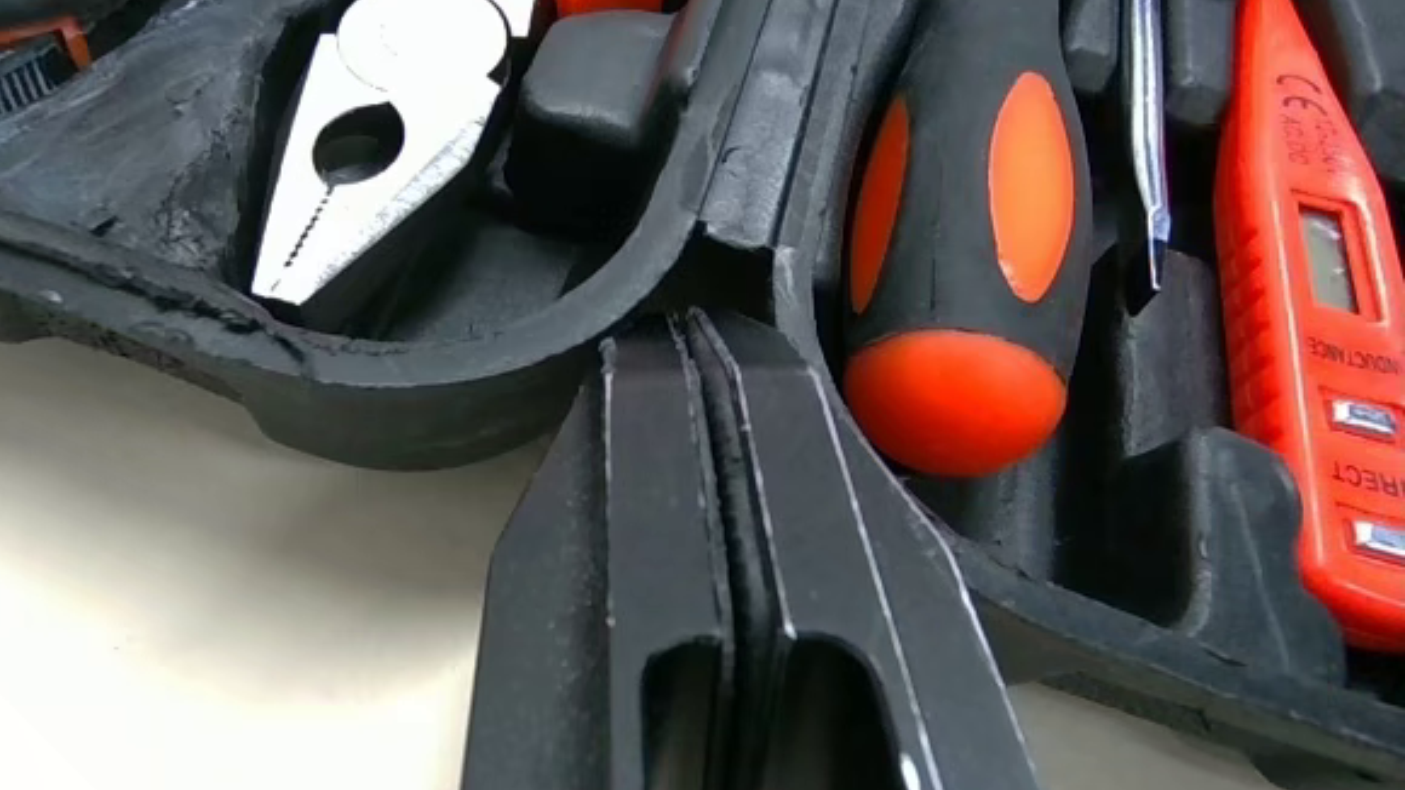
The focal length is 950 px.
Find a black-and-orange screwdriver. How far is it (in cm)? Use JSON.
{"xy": [972, 233], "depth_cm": 9.8}
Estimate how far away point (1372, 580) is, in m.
0.09
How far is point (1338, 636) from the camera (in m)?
0.09
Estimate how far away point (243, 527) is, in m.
0.11
